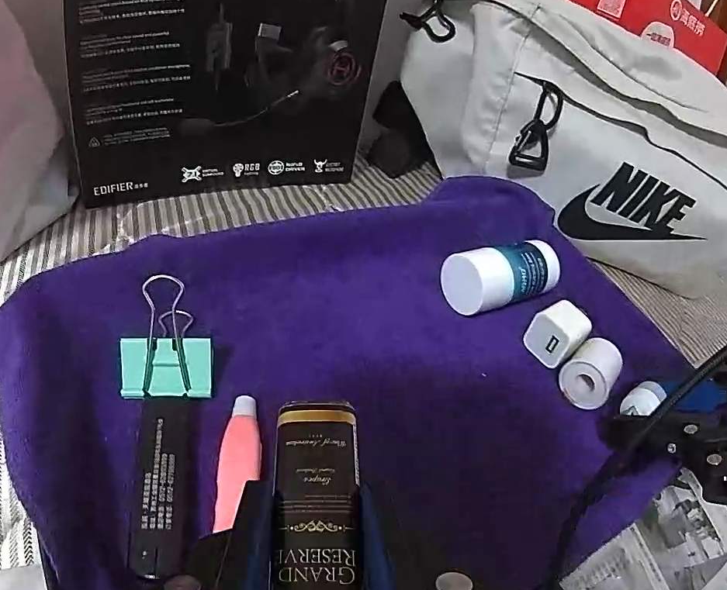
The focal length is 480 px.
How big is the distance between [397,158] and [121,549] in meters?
0.368

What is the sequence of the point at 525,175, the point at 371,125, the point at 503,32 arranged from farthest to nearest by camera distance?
the point at 371,125, the point at 525,175, the point at 503,32

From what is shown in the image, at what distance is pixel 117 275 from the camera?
211 millimetres

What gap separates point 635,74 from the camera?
0.317 metres

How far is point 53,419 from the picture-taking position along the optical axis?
0.498ft

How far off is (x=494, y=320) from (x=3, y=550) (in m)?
0.280

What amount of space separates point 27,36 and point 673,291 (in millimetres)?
544

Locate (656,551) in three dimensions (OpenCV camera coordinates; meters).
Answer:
(0.156, 0.121, 0.184)

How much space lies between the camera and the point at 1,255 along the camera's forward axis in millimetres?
241

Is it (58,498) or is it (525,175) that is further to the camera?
(525,175)

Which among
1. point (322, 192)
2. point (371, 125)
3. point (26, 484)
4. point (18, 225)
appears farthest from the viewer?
point (371, 125)

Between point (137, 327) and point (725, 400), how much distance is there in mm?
308

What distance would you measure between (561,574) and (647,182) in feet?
0.963

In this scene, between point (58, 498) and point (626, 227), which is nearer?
point (58, 498)

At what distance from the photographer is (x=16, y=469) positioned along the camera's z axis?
12.4 cm

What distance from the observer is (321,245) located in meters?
0.268

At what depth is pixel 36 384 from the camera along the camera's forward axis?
155 mm

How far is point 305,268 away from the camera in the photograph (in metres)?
0.266

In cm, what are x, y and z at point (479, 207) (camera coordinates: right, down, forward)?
(8.0, -6.2, 32.0)

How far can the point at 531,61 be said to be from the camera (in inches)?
11.84

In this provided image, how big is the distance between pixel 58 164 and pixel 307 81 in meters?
0.180

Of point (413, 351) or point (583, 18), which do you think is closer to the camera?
point (413, 351)

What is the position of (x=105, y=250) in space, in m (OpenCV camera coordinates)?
(-0.164, -0.034, 0.274)
